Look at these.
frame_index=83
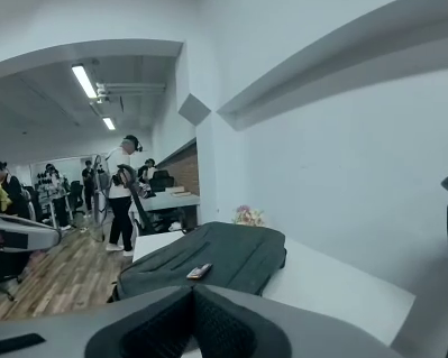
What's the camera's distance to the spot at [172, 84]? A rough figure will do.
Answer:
Roughly 8 ft from the viewpoint.
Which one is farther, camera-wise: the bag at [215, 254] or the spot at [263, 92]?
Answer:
The spot at [263, 92].
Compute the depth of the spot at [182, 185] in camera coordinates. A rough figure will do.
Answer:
The camera is 9 ft from the spot at [182, 185].
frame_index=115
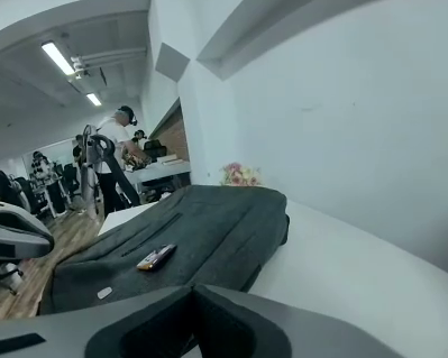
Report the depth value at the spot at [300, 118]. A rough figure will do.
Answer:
About 2 ft.
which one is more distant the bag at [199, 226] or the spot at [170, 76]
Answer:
The farther one is the spot at [170, 76].
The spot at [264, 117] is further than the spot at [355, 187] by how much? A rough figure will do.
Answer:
The spot at [264, 117] is 1 ft farther back.
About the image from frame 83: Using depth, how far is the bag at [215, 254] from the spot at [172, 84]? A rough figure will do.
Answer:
Estimated: 9 ft.
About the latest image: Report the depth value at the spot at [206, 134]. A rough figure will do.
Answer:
I'd estimate 3 ft.
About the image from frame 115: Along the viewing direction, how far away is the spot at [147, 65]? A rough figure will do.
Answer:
The depth is 8 ft.
